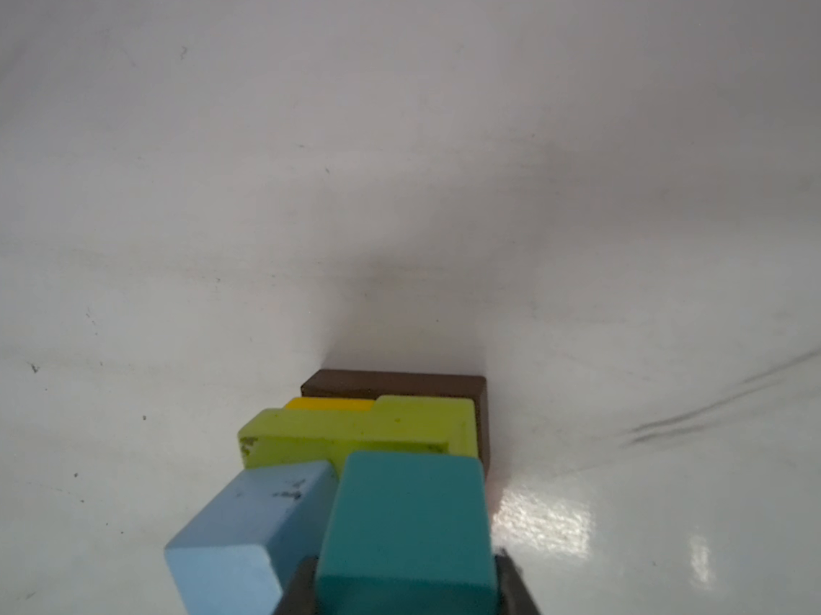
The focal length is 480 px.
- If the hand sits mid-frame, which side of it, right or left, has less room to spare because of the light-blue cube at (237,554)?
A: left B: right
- A
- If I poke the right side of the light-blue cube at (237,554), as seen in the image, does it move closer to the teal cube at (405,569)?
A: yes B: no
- B
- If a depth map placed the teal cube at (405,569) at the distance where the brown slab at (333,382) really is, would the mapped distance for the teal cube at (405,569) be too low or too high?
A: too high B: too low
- A
